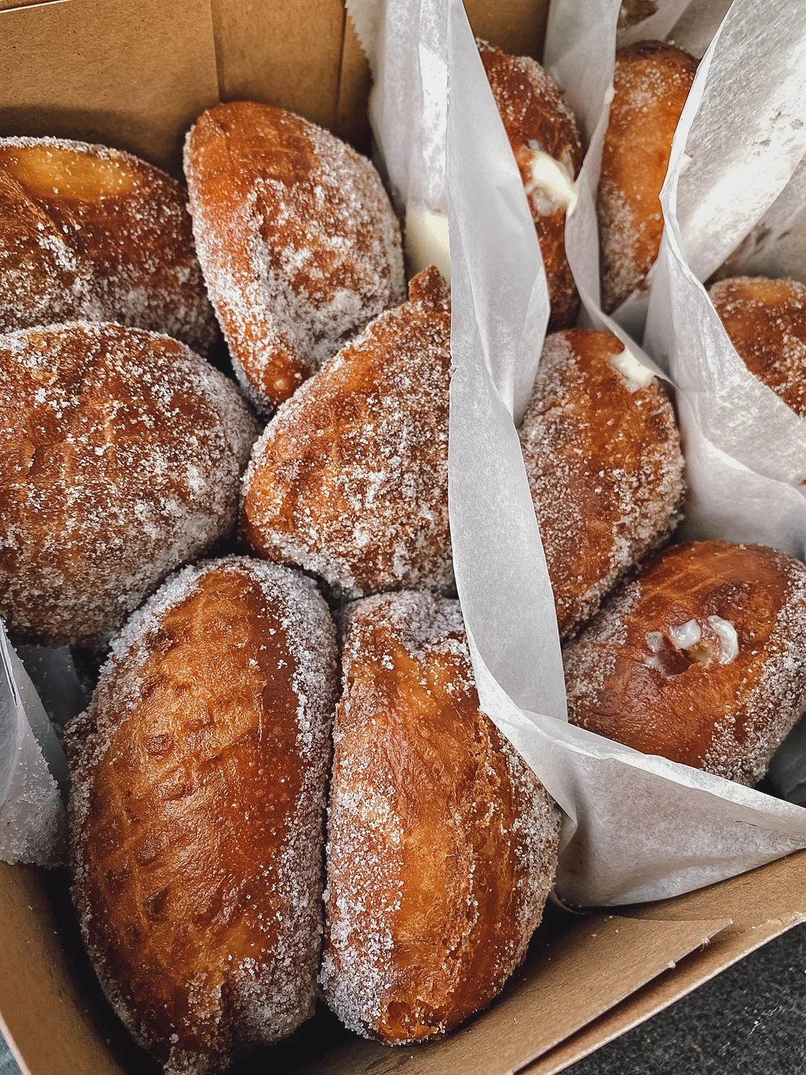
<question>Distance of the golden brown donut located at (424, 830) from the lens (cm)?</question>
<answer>27.8</answer>
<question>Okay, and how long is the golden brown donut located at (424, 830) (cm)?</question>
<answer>9.5</answer>
